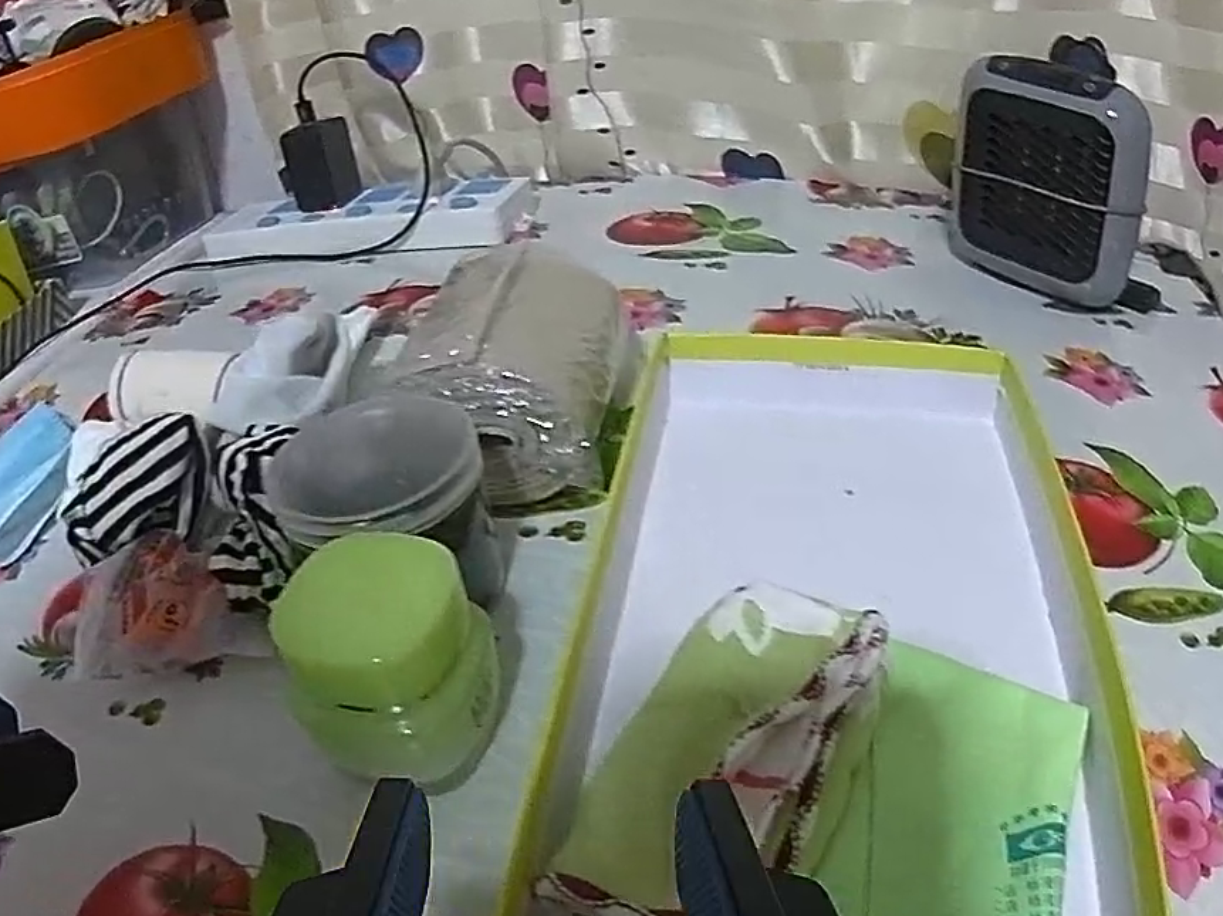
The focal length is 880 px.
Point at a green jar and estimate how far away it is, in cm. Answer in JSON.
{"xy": [395, 673], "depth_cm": 21.1}
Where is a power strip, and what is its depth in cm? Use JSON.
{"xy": [475, 212], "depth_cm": 54.6}
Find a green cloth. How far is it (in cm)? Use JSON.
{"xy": [941, 865], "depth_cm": 19.7}
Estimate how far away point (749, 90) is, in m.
0.541
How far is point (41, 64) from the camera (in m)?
0.508
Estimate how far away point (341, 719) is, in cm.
22.6
